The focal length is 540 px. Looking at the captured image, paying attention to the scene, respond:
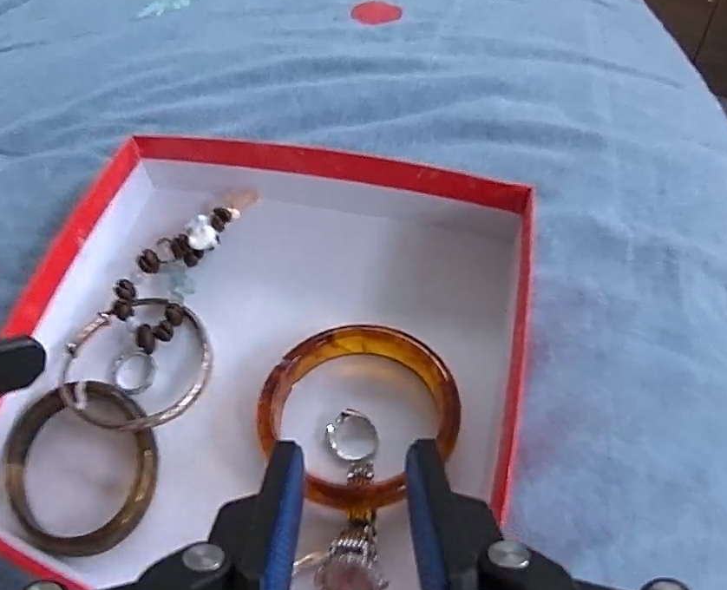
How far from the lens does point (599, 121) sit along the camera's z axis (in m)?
0.318

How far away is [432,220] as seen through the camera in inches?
9.85

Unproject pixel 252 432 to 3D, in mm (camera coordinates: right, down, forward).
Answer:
(-44, 54, 203)

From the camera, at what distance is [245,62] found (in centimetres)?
35.6

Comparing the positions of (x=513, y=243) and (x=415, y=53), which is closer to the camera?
(x=513, y=243)

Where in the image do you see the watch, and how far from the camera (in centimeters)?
(352, 578), 16.2 centimeters

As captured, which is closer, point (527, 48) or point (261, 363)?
point (261, 363)

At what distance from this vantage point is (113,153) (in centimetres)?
29.3

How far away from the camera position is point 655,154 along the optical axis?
0.306 m

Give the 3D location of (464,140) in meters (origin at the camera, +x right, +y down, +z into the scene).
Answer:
(0.059, -0.091, 0.299)

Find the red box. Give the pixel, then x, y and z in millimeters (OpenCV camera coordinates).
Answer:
(521, 287), at (62, -3, 204)

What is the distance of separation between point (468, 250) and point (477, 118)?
112 mm

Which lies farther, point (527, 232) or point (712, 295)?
point (712, 295)

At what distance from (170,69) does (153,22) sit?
10.5cm

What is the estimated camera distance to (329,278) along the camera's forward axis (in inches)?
9.59

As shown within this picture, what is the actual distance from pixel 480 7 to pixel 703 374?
37.7 centimetres

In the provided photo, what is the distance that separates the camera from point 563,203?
26.8 centimetres

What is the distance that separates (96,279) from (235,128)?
127mm

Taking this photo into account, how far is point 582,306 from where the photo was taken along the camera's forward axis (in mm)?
230
